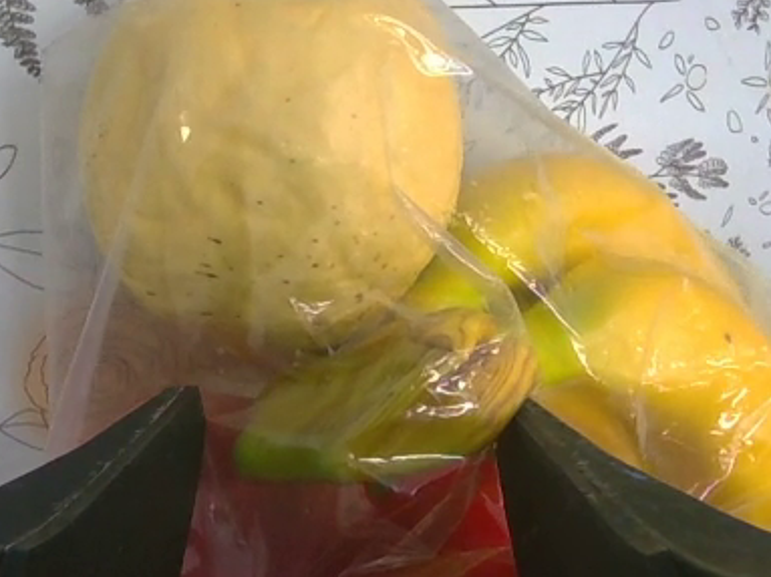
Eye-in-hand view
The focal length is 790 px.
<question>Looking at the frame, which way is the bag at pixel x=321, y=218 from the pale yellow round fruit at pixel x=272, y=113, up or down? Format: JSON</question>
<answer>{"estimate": "down"}</answer>
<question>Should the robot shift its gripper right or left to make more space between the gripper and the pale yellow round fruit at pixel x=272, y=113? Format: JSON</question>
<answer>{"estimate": "right"}</answer>
